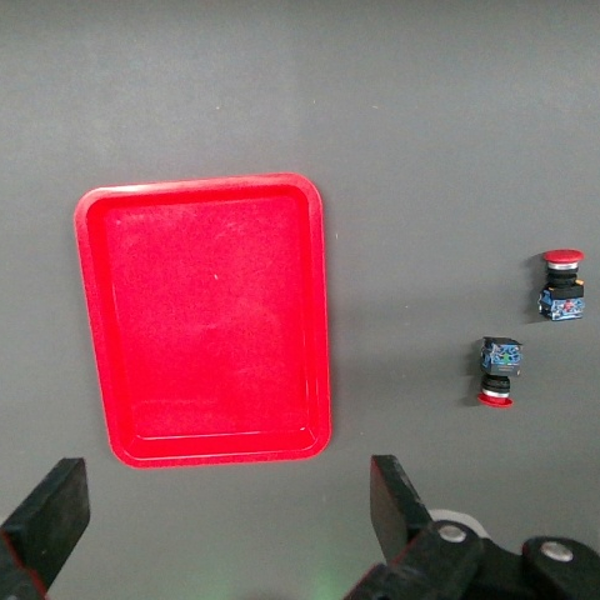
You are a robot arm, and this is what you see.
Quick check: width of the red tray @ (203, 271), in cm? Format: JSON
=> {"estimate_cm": 26.5}
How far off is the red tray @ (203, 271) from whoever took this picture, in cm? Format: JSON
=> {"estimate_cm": 55.3}
